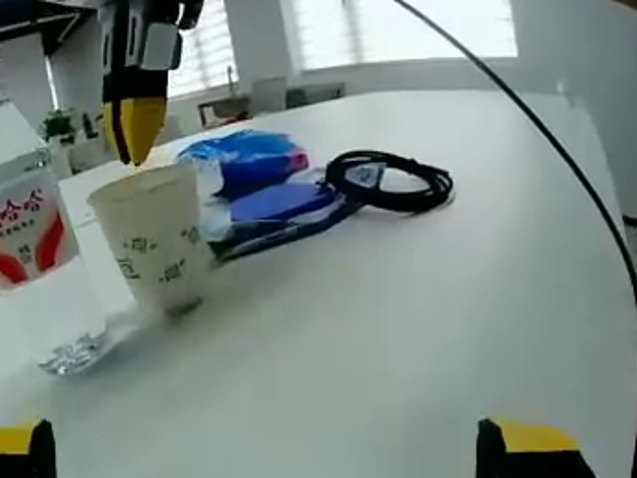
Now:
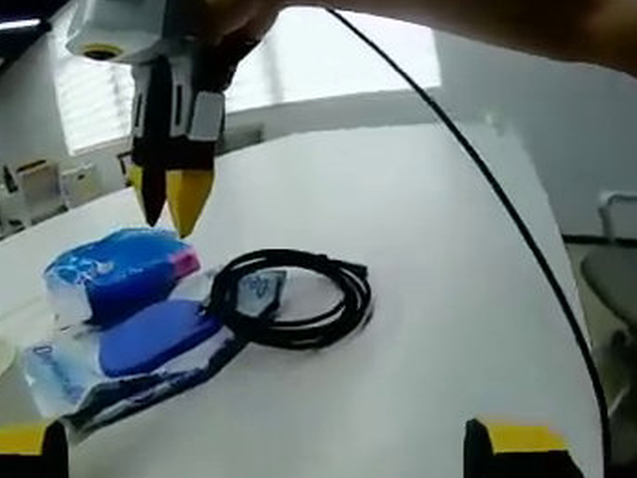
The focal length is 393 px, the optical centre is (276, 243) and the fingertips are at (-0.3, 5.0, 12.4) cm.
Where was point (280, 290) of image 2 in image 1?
[381, 176]
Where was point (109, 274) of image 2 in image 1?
[237, 159]
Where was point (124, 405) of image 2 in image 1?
[259, 241]
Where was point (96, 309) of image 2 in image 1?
[227, 182]
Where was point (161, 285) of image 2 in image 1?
[278, 173]
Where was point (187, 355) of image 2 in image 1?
[308, 214]
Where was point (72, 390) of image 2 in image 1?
[213, 232]
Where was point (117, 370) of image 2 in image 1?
[252, 218]
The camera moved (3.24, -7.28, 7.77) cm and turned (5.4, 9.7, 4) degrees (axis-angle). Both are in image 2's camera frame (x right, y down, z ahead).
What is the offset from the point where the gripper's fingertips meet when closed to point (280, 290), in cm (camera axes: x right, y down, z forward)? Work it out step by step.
In image 1: (381, 176)
Lens distortion: small
With the camera's turn undone = (381, 176) rotated by (-5.4, -9.7, -4) degrees = (308, 210)
Disparity in y = 210 - 290 = -80 px
Pixels from centre = 210 - 243 = -33 px
Depth = (focal length · move down - pixels from centre · move ahead) / disparity = (393 · (-7.28) - (-33) · 7.77) / (-80) = (-2861.04 - (-256.41)) / (-80) = -2604.63 / (-80) = 32.6 cm
Right of the camera = (x - centre x) · depth / focal length = (280 - 276) · 32.6 / 393 = 0.3 cm
Down from the camera = (y - centre y) · depth / focal length = (290 - 243) · 32.6 / 393 = 3.9 cm
Offset = (right, down, depth) - fingertips = (0.3, 3.9, 32.6) - (-0.3, 5.0, 12.4) = (0.6, -1.1, 20.2) cm
Between the fingers? no
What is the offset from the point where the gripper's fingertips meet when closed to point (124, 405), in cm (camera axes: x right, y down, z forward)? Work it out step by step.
In image 1: (259, 241)
Lens distortion: too large to triangulate
Estimated depth ≈ 22.1 cm
Right of the camera ≈ -9.6 cm
Down from the camera ≈ 10.2 cm
Offset = (right, down, depth) - fingertips = (-9.6, 10.2, 22.1) - (-0.3, 5.0, 12.4) = (-9.3, 5.2, 9.7) cm
Between the fingers? no
